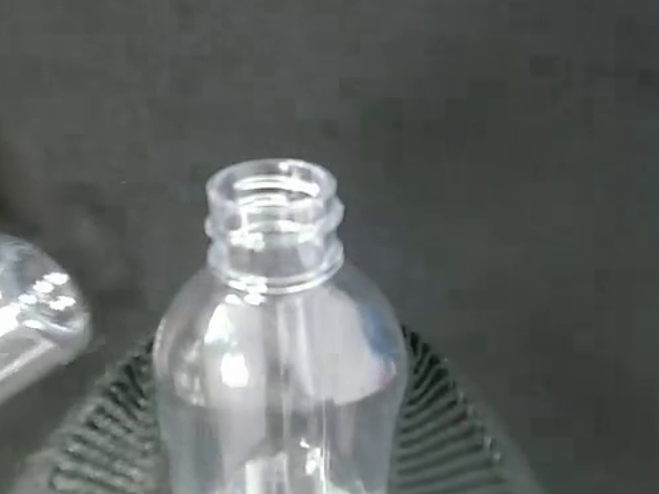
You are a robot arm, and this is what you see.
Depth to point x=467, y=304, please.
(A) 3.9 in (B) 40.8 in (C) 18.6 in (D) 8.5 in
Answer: D
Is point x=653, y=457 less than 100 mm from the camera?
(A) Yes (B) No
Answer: B
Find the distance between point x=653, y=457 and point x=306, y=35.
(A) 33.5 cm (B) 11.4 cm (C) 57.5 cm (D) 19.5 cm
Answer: D
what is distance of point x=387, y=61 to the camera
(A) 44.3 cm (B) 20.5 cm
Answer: B
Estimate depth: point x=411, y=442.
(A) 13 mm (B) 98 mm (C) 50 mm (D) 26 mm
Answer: B
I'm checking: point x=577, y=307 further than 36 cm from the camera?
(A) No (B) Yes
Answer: A
